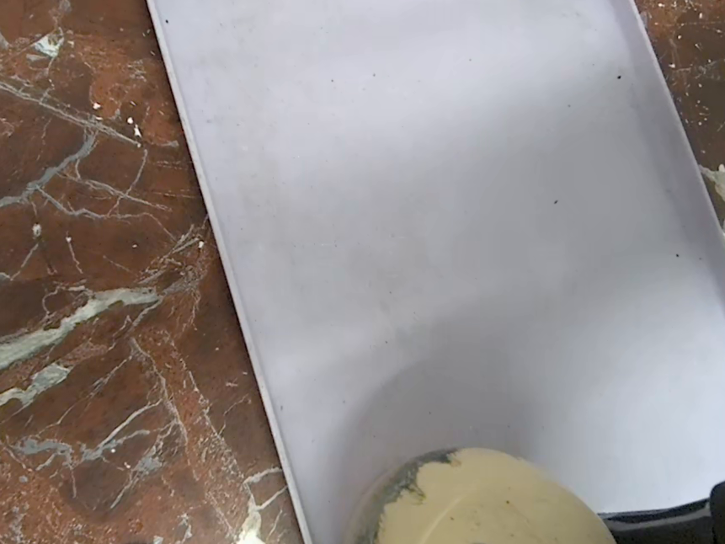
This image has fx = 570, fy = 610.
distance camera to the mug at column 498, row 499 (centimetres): 19.9
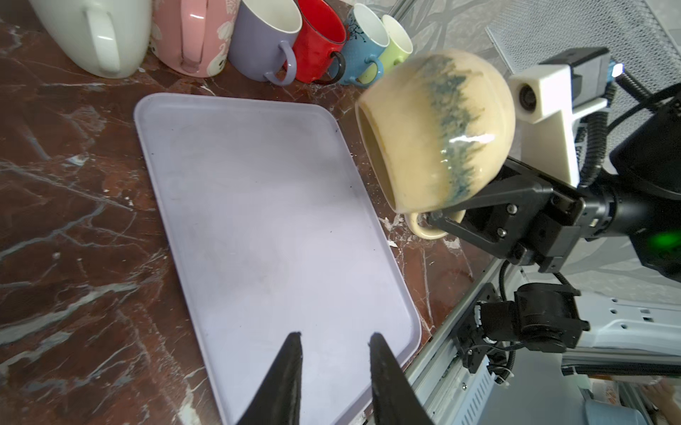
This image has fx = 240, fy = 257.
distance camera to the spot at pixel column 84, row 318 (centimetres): 18.1
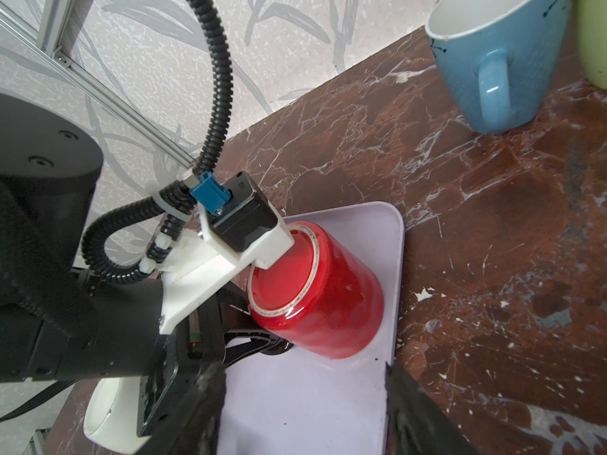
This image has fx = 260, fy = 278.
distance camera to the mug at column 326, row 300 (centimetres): 16.2
